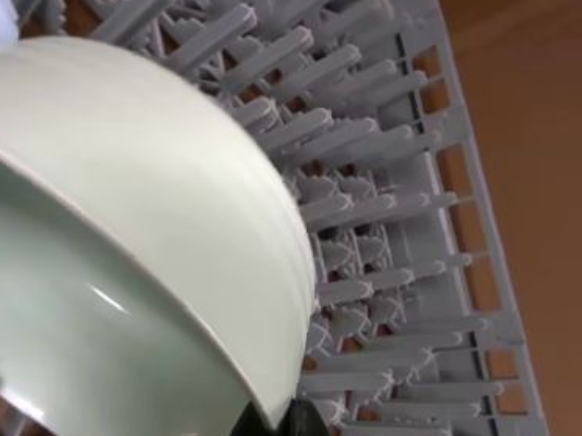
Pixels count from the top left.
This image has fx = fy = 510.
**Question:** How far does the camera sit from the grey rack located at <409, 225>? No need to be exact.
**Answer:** Maybe 49 cm.

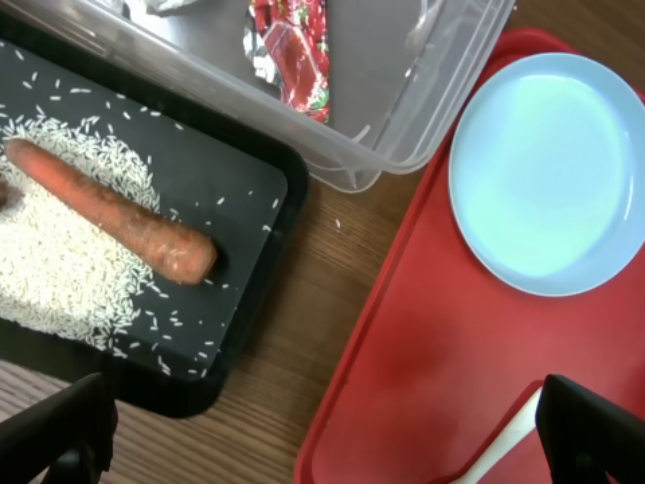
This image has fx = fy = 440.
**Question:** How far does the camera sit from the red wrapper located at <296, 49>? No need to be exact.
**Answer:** Maybe 30 cm.

